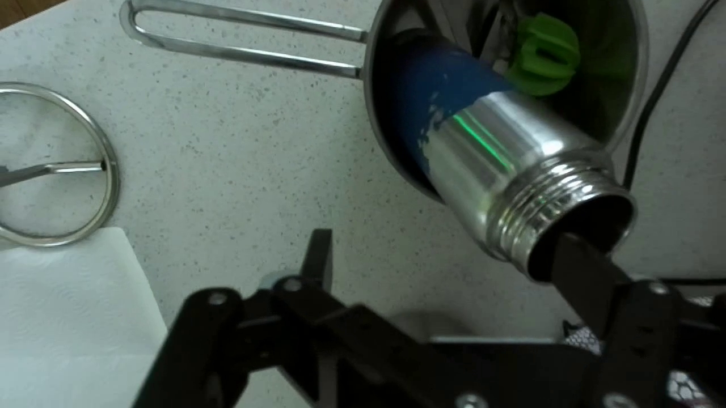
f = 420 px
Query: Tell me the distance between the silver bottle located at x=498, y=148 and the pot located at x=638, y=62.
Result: About 14.1 cm.
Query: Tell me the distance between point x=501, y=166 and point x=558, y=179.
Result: About 2.4 cm.
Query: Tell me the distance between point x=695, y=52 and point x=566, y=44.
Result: About 12.1 cm.
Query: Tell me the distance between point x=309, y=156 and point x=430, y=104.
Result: About 14.9 cm.
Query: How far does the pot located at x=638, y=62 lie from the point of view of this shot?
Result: About 25.8 cm.
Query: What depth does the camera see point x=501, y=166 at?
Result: About 18.7 cm.
